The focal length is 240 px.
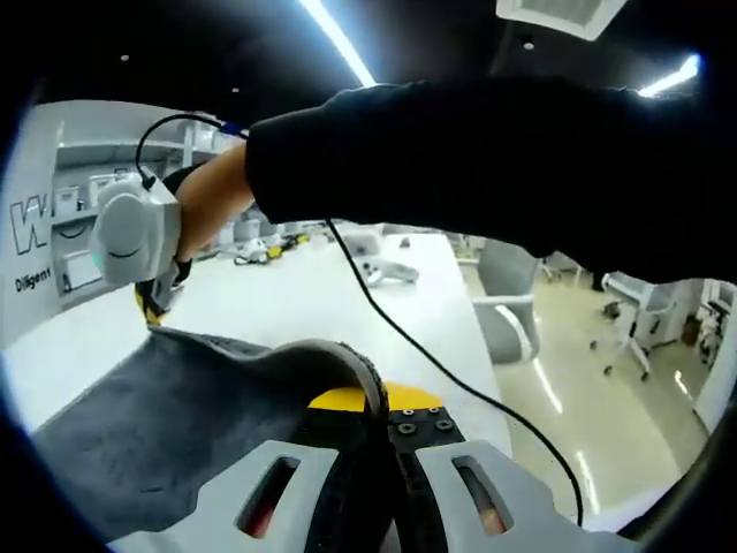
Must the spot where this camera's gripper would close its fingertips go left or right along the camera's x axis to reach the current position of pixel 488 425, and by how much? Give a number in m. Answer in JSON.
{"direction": "right", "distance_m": 0.088}

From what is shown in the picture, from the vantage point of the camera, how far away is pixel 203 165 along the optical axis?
147mm

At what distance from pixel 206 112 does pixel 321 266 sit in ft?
11.07

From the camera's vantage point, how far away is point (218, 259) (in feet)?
3.31

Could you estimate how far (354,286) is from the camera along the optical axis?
19.15 inches

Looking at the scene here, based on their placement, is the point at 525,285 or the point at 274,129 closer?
the point at 274,129

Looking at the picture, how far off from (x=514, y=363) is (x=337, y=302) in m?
0.60

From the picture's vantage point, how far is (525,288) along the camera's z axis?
1.971 ft

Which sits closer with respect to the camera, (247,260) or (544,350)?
(247,260)

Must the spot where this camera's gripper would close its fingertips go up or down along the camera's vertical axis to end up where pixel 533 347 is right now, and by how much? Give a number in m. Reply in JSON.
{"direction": "down", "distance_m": 0.180}

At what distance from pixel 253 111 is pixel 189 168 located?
3.77m

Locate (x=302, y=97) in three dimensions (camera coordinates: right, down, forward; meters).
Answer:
(-1.024, -2.595, 2.742)

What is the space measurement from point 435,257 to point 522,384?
3.776 ft

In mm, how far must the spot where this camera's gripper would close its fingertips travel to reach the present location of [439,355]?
142

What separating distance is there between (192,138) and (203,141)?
0.692 ft

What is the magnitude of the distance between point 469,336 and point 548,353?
1798 millimetres

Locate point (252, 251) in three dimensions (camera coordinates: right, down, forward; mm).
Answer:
(-457, -91, 847)

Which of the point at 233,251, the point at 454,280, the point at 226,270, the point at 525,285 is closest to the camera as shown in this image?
the point at 454,280

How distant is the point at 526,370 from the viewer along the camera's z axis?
52.06 inches

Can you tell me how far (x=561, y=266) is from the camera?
3322 mm

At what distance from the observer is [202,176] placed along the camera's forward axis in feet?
0.46

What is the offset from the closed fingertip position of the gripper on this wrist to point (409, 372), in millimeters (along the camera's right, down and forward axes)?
(37, 41, 91)

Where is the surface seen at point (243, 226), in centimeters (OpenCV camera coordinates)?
(-168.7, -64.4, 282.5)

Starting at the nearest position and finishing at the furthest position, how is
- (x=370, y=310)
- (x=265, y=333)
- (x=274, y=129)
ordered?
1. (x=274, y=129)
2. (x=265, y=333)
3. (x=370, y=310)

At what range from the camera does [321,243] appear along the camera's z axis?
1.18 metres

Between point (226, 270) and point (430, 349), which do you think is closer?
point (430, 349)

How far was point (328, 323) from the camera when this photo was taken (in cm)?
32.4
